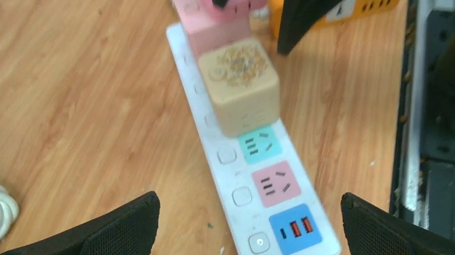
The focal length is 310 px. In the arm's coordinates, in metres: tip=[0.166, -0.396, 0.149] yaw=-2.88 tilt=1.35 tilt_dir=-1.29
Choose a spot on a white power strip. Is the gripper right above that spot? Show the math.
White power strip: at (285, 239)
Where the gripper would land: (265, 242)
Offset right in the picture ≈ 0.015 m
Offset up in the picture ≈ 0.003 m
Picture right, in the arm's axes = (cos(yaw), sin(yaw)) = (cos(-2.88), sin(-2.88)) = (-0.966, -0.259)
Picture up, in the arm's axes = (-sin(yaw), cos(yaw)) = (0.259, -0.966)
Move = offset right × picture right + offset up × picture up = 0.015 × (-0.966, -0.259) + 0.003 × (0.259, -0.966) = (-0.014, -0.007) m
New position = tip + move = (0.166, -0.396) + (-0.014, -0.007) = (0.152, -0.403) m
Length of the move = √((-0.014)² + (-0.007)²) = 0.016 m
Lined up (within 0.02 m)? 0.016 < 0.02, so yes
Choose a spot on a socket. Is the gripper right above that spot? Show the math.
Socket: at (274, 180)
Where the gripper would land: (265, 242)
Offset right in the picture ≈ 0.008 m
Offset up in the picture ≈ 0.053 m
Picture right, in the arm's axes = (cos(yaw), sin(yaw)) = (cos(-2.88), sin(-2.88)) = (-0.966, -0.259)
Picture up, in the arm's axes = (-sin(yaw), cos(yaw)) = (0.259, -0.966)
Move = offset right × picture right + offset up × picture up = 0.008 × (-0.966, -0.259) + 0.053 × (0.259, -0.966) = (0.006, -0.053) m
New position = tip + move = (0.166, -0.396) + (0.006, -0.053) = (0.172, -0.449) m
Length of the move = √(0.006² + (-0.053)²) = 0.053 m
Lined up (within 0.02 m)? 0.053 ≥ 0.02, so no
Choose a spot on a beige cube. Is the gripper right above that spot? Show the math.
Beige cube: at (239, 74)
Where the gripper would land: (265, 242)
Offset right in the picture ≈ -0.015 m
Offset up in the picture ≈ 0.118 m
Picture right, in the arm's axes = (cos(yaw), sin(yaw)) = (cos(-2.88), sin(-2.88)) = (-0.966, -0.259)
Picture up, in the arm's axes = (-sin(yaw), cos(yaw)) = (0.259, -0.966)
Move = offset right × picture right + offset up × picture up = -0.015 × (-0.966, -0.259) + 0.118 × (0.259, -0.966) = (0.045, -0.110) m
New position = tip + move = (0.166, -0.396) + (0.045, -0.110) = (0.211, -0.506) m
Length of the move = √(0.045² + (-0.110)²) = 0.119 m
Lined up (within 0.02 m)? 0.119 ≥ 0.02, so no
